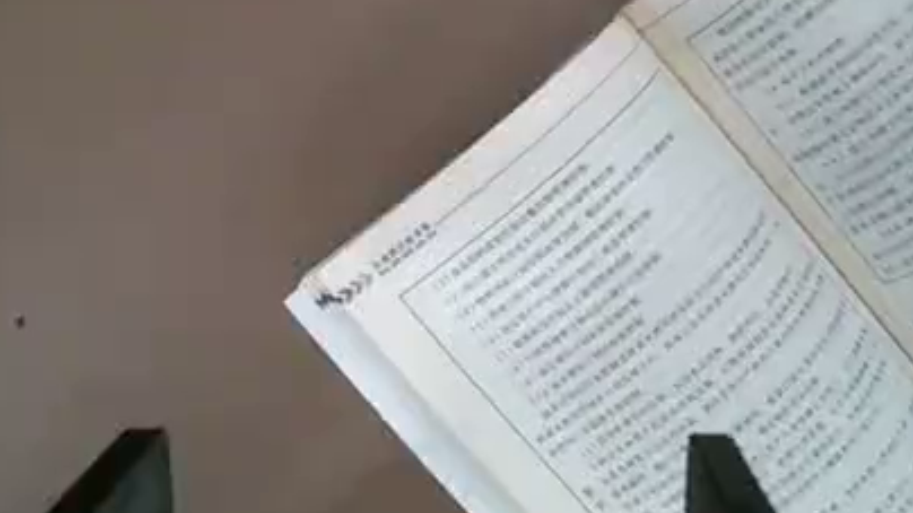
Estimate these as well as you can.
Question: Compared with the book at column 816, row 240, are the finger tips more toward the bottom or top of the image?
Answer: bottom

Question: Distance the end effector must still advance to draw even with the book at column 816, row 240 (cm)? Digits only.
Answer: 17.0

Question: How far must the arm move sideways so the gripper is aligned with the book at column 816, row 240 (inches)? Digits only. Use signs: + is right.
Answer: 5.1

